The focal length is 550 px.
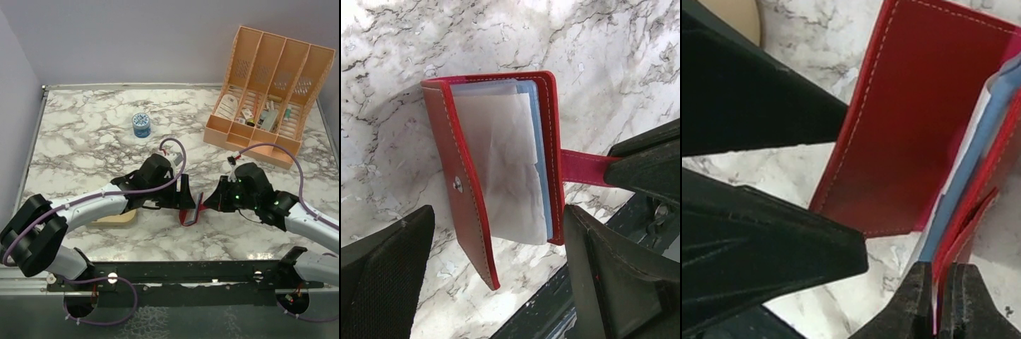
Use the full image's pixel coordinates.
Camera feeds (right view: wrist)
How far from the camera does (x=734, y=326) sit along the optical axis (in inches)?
16.36

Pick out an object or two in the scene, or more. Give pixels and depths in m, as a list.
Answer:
- card holder (918, 121): 0.203 m

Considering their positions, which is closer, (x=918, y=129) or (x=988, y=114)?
(x=988, y=114)

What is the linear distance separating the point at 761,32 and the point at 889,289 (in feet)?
0.560

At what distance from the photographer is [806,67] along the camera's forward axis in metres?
0.322

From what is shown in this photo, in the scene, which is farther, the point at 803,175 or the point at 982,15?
the point at 803,175

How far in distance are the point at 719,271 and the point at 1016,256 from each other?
129 mm

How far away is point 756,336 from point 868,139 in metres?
0.245

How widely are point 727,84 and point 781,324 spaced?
0.213 metres

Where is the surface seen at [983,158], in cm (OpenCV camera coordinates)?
(4.0, -0.3, 16.0)

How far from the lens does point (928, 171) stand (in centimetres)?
21.8

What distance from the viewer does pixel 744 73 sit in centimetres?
20.6

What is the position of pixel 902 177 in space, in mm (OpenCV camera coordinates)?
(21, 3, 216)

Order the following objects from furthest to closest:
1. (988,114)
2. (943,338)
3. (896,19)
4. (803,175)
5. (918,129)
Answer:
1. (803,175)
2. (918,129)
3. (896,19)
4. (988,114)
5. (943,338)

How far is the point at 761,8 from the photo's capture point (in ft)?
1.129

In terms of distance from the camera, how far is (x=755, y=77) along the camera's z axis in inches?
8.14

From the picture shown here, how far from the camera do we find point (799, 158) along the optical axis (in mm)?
336

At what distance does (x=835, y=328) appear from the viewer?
33.2cm
